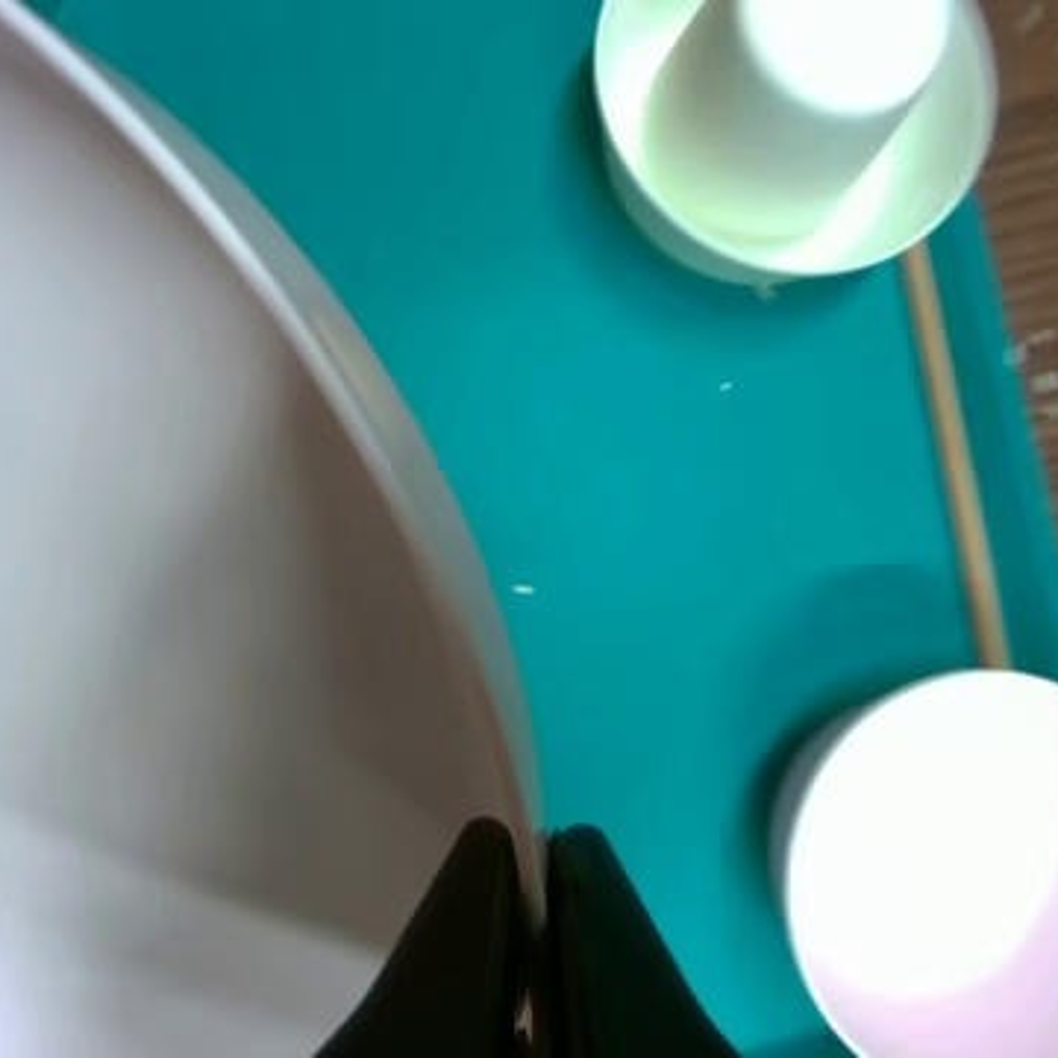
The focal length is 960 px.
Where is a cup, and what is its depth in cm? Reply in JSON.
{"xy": [797, 74], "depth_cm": 23.6}
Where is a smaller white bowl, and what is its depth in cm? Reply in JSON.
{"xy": [985, 865], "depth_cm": 30.3}
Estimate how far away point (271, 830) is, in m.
0.11
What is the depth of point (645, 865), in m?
0.30
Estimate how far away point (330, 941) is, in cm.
11.3
